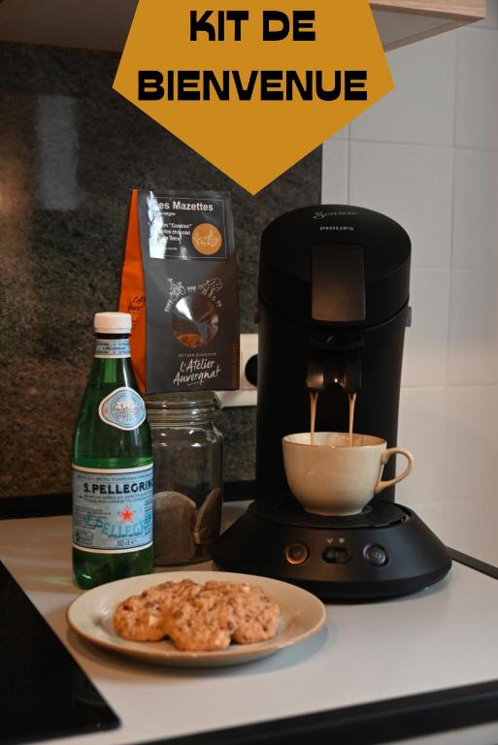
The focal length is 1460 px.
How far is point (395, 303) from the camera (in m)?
1.325
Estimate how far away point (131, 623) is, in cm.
109.2
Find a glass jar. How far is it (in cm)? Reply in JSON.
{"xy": [184, 474], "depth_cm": 132.9}
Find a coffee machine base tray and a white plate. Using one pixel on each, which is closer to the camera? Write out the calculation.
Coffee machine base tray: at (335, 549), depth ≈ 121.4 cm
White plate: at (164, 651), depth ≈ 105.4 cm
Compare the depths: 105.4 < 121.4
Closer to the camera: white plate
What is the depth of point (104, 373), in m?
1.234
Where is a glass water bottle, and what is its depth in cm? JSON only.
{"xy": [113, 466], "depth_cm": 122.6}
